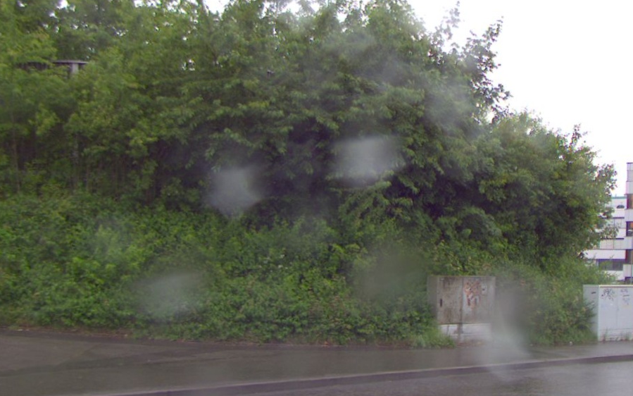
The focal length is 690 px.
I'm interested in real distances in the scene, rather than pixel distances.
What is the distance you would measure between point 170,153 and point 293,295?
604cm

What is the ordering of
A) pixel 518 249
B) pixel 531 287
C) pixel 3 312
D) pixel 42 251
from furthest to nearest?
pixel 518 249
pixel 531 287
pixel 42 251
pixel 3 312

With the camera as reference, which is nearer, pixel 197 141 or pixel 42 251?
pixel 42 251

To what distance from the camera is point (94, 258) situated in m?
14.5

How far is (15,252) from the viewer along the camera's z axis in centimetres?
1468

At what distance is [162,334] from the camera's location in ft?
45.7

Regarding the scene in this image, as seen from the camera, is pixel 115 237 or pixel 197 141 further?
pixel 197 141

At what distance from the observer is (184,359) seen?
556 inches

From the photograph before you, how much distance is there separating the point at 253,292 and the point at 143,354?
2.56m

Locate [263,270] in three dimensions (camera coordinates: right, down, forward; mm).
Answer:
(-1165, 1544, 15288)

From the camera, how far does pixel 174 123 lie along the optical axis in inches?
644

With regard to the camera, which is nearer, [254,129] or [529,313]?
[254,129]

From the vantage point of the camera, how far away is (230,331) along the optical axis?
13.9 m

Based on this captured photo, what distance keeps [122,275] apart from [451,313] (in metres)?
7.71

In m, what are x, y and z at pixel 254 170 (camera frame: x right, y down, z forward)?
(-1.56, -0.65, 17.74)

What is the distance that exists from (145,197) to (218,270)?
348 cm

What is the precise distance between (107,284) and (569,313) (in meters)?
12.2

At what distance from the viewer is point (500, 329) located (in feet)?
55.7

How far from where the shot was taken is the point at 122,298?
13.9 m

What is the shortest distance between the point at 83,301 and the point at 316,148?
637 centimetres

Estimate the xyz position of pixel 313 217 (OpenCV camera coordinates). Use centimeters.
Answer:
(-6, 45, 1648)

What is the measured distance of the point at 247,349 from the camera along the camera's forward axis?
14.1 m

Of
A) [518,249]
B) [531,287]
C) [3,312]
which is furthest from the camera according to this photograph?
[518,249]
